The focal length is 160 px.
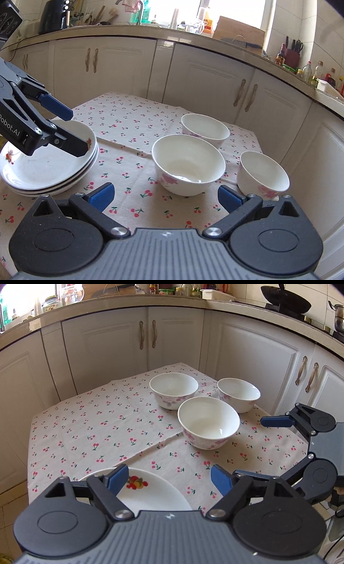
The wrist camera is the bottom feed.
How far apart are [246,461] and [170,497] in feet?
0.517

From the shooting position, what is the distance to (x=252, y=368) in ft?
2.287

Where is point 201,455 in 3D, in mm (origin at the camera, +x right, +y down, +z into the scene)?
(55, 46, 276)

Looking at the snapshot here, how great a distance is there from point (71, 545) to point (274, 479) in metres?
0.118

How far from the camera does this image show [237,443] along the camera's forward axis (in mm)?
295

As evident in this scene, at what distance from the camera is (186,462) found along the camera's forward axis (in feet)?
0.869

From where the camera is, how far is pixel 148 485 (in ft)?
0.653

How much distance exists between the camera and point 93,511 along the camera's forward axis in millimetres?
55

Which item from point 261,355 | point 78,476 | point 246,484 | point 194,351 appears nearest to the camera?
point 246,484

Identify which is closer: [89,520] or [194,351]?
[89,520]

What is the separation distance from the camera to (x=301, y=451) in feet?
0.889

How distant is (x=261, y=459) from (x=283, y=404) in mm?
547

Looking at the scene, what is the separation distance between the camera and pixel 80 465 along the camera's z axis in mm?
252

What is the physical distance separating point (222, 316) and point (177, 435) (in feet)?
2.491

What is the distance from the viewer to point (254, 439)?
0.988 ft

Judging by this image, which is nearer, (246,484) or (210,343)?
(246,484)

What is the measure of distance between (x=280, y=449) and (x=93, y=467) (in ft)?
1.212

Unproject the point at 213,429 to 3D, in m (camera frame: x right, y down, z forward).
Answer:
(0.089, 0.001, 0.318)

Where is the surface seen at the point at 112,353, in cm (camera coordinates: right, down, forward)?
(-25.4, -33.1, 61.6)

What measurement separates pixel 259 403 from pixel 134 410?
2.235 feet

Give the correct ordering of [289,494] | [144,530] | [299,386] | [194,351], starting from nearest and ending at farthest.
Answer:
[144,530]
[289,494]
[299,386]
[194,351]

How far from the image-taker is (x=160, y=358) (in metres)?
0.784

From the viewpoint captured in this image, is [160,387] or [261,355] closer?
[160,387]
